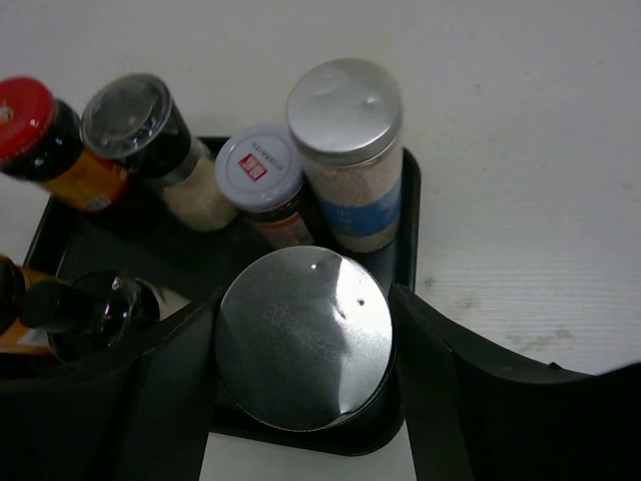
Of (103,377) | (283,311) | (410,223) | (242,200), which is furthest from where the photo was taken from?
(410,223)

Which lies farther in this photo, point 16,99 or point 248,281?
point 16,99

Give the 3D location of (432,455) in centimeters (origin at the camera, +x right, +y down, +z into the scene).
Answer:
(2.6, 5.1, 9.3)

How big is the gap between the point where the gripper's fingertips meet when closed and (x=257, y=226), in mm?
141

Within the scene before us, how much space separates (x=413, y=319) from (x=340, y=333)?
0.02m

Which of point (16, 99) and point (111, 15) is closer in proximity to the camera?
point (16, 99)

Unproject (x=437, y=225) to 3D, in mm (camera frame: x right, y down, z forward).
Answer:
(93, -15, 319)

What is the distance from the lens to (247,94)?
0.40 metres

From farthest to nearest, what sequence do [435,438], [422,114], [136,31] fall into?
[136,31]
[422,114]
[435,438]

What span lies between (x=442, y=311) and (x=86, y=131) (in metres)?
0.27

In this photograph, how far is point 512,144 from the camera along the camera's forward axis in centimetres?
33.2

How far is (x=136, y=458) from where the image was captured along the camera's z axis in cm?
7.6

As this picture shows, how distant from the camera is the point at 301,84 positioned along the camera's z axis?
0.20 metres

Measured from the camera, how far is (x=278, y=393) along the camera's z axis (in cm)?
11.0

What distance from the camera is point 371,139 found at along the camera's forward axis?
0.603 feet

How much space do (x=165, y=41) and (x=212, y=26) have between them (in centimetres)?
5.8

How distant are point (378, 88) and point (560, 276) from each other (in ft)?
0.67

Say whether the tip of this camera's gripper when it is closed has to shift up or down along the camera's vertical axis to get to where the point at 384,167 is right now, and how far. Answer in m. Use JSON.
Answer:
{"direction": "up", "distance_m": 0.060}

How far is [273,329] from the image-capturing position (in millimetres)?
117

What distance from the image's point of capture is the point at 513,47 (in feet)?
1.20

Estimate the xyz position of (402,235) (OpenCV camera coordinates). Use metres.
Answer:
(0.064, -0.006, 0.316)

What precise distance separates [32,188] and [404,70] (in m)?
0.40

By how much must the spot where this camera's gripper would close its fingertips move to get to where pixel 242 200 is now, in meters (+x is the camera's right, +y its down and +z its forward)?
(-0.044, -0.046, 0.097)

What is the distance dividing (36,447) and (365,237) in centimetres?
24.3

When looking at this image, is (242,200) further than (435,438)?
Yes

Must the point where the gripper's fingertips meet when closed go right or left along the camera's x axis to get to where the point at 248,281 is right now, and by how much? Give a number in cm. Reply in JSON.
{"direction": "left", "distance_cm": 1.8}

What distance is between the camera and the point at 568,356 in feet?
0.88
